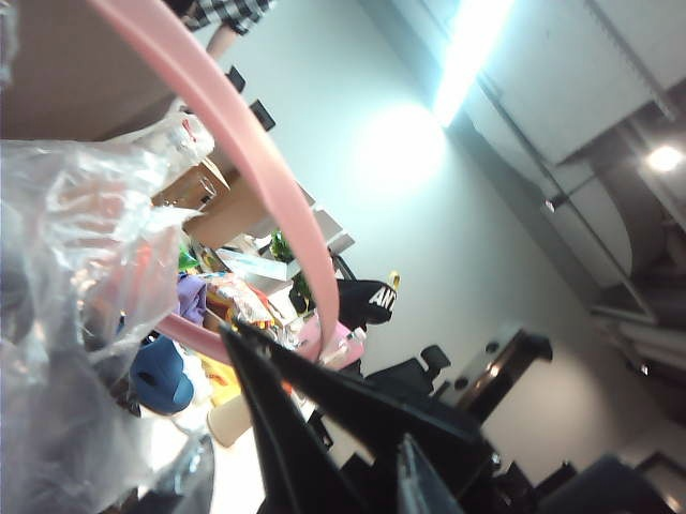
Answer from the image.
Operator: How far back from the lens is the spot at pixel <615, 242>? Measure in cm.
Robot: Approximately 432.8 cm.
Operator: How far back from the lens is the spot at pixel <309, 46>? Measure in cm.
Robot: Approximately 501.3 cm.
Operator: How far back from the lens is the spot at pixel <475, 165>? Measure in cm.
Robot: Approximately 510.5 cm.
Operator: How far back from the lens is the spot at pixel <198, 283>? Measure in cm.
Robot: Approximately 99.1 cm.
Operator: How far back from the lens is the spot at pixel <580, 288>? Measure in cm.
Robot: Approximately 508.4 cm.
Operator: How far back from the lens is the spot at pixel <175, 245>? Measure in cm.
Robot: Approximately 21.5 cm.
